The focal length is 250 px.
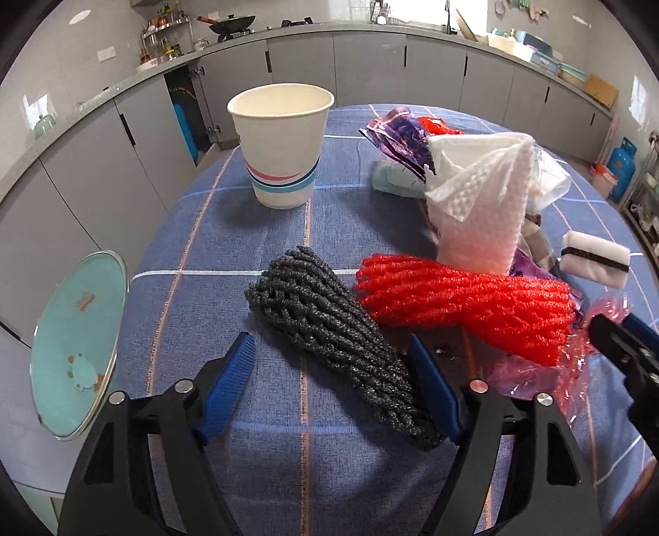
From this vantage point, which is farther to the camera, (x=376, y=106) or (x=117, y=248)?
(x=117, y=248)

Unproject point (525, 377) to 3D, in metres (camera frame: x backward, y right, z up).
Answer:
(-0.090, 0.097, -0.053)

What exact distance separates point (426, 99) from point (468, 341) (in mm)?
1786

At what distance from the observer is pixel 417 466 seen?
8.9 cm

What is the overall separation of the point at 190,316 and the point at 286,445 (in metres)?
0.093

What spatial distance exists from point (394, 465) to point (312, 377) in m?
0.061

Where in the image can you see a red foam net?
[466, 301]

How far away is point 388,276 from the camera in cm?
12.1

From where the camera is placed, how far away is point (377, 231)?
0.593 feet

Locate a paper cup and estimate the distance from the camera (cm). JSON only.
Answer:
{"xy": [282, 144], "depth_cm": 14.4}

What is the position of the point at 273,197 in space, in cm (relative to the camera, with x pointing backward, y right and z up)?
(-18.7, -4.3, 5.6)

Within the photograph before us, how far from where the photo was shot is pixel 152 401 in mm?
64

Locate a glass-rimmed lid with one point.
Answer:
(78,346)

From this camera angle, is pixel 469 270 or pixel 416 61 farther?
pixel 416 61

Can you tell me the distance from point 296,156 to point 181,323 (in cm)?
13.0

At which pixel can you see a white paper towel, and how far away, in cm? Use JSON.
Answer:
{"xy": [482, 210], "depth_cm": 9.5}

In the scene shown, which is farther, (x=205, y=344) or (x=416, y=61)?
(x=416, y=61)

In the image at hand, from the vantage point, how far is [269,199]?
19.0cm

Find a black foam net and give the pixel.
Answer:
(334, 330)

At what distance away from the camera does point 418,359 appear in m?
0.095

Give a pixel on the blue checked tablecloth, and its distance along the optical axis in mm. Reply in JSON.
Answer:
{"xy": [231, 231], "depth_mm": 181}

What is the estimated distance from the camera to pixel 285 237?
0.179 meters

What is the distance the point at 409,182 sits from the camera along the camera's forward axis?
7.11 inches
